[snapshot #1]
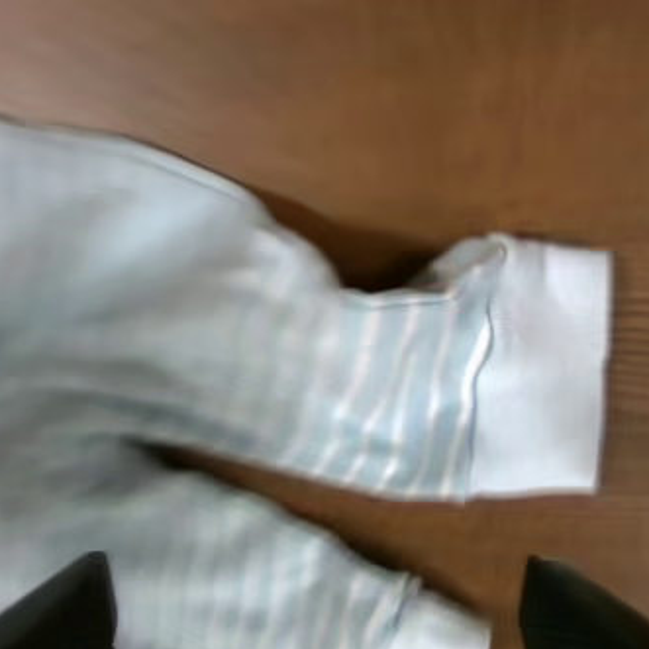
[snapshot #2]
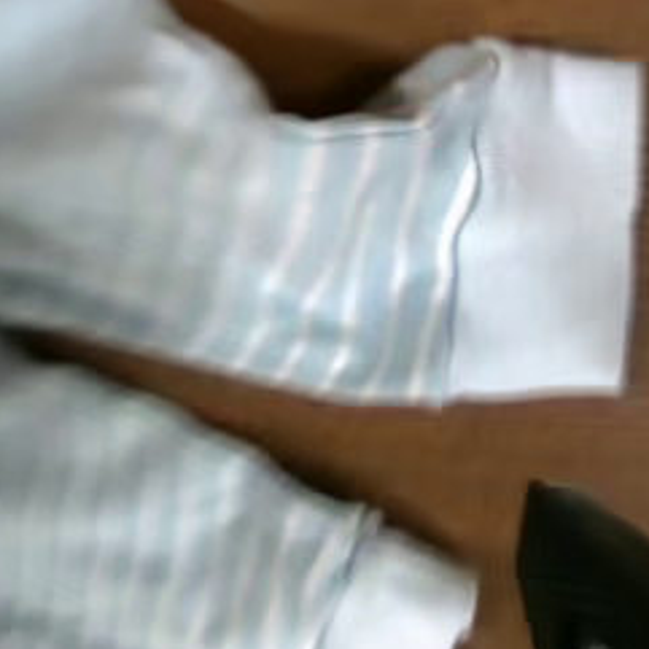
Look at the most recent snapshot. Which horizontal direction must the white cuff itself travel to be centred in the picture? left
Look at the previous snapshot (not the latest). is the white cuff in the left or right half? right
